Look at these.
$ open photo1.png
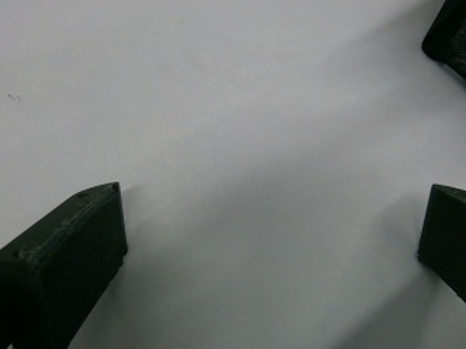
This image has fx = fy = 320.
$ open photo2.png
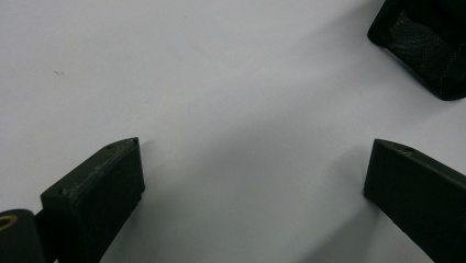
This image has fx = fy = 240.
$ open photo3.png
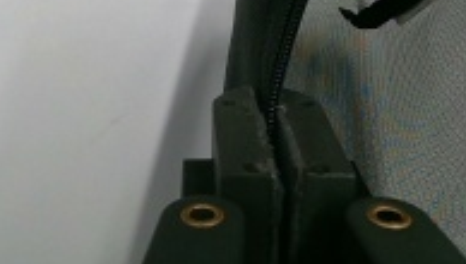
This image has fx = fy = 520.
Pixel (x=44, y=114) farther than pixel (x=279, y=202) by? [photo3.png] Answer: 11.6 cm
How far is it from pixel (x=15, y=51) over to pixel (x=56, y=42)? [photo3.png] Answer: 1.7 cm
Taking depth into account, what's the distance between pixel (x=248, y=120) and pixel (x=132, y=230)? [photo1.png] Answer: 5.8 cm
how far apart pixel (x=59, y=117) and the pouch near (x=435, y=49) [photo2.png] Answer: 18.1 cm
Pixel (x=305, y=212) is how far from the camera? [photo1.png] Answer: 10.4 cm
